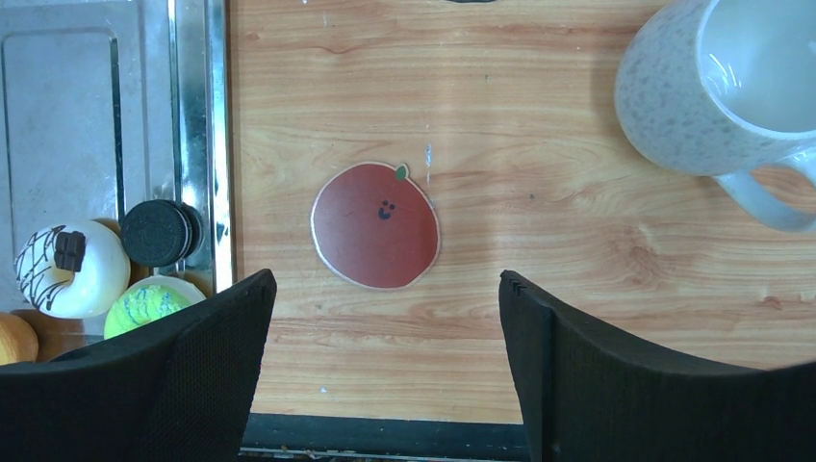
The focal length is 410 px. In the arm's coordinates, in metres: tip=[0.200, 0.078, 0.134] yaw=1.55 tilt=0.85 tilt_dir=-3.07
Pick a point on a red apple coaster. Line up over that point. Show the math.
Red apple coaster: pixel (375, 223)
Where the gripper would land: (414, 254)
Error right in the image ~ -0.025 m
Error up in the image ~ 0.020 m
Image right, in the arm's axes = (cos(yaw), sin(yaw)) = (cos(1.55), sin(1.55)) = (0.021, 1.000)
Image up, in the arm's axes = (-sin(yaw), cos(yaw)) = (-1.000, 0.021)
Move = error right * image right + error up * image up = -0.025 * (0.021, 1.000) + 0.020 * (-1.000, 0.021) = (-0.021, -0.025) m
Goal = tip + move = (0.200, 0.078) + (-0.021, -0.025) = (0.179, 0.053) m
Length of the move = sqrt((-0.021)**2 + (-0.025)**2) = 0.033 m
Lined up before moving (within 0.02 m)? 0.033 >= 0.02, so no
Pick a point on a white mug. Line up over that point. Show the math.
White mug: pixel (724, 36)
Where the gripper would land: (414, 254)
Error right in the image ~ 0.179 m
Error up in the image ~ 0.130 m
Image right, in the arm's axes = (cos(yaw), sin(yaw)) = (cos(1.55), sin(1.55)) = (0.021, 1.000)
Image up, in the arm's axes = (-sin(yaw), cos(yaw)) = (-1.000, 0.021)
Move = error right * image right + error up * image up = 0.179 * (0.021, 1.000) + 0.130 * (-1.000, 0.021) = (-0.126, 0.182) m
Goal = tip + move = (0.200, 0.078) + (-0.126, 0.182) = (0.074, 0.260) m
Length of the move = sqrt((-0.126)**2 + 0.182**2) = 0.221 m
Lined up before moving (within 0.02 m)? 0.221 >= 0.02, so no
